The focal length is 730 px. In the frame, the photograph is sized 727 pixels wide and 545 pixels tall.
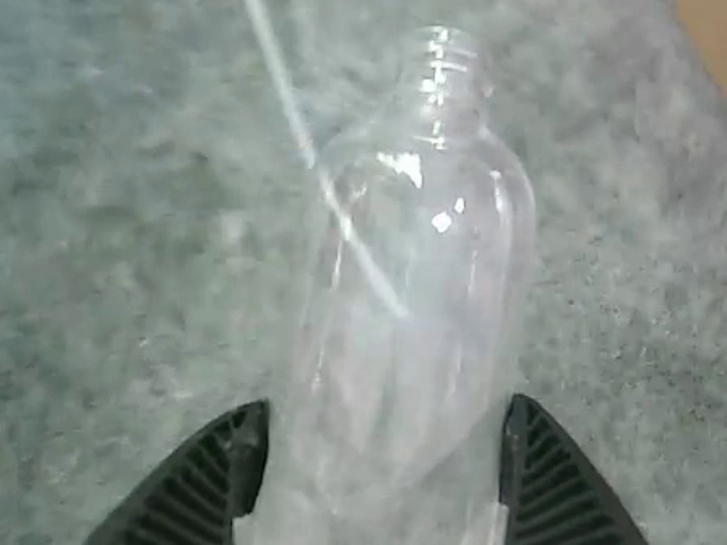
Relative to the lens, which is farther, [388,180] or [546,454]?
[388,180]

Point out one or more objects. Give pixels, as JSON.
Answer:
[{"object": "clear bottle", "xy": [401, 289]}]

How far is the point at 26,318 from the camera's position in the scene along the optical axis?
0.198 metres

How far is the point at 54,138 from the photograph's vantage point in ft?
0.636

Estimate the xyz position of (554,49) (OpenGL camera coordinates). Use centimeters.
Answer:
(5.0, 5.8, -19.0)

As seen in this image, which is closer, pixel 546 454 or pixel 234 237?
pixel 546 454

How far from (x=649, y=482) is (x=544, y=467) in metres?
0.113

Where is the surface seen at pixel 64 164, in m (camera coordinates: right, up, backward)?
(-0.076, 0.027, -0.194)

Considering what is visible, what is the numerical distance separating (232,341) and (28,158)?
0.069 m

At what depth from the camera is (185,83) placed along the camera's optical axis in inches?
7.56

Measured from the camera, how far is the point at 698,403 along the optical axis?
0.201 m

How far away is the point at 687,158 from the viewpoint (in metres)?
0.192

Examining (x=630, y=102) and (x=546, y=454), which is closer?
(x=546, y=454)

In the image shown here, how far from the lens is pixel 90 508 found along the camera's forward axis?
0.205m

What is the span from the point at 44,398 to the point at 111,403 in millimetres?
17

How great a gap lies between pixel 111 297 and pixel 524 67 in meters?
0.124

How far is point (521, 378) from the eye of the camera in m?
0.200

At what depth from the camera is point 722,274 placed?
19.6 centimetres
